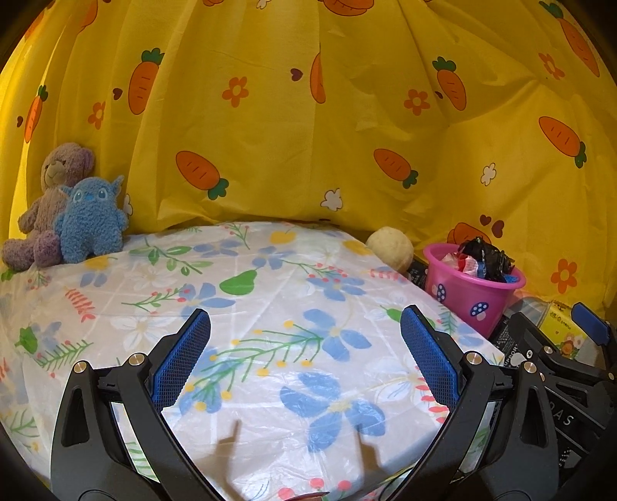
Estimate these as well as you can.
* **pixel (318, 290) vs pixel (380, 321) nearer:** Pixel (380, 321)
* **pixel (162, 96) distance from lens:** 35 centimeters
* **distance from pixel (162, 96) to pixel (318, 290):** 51 centimeters
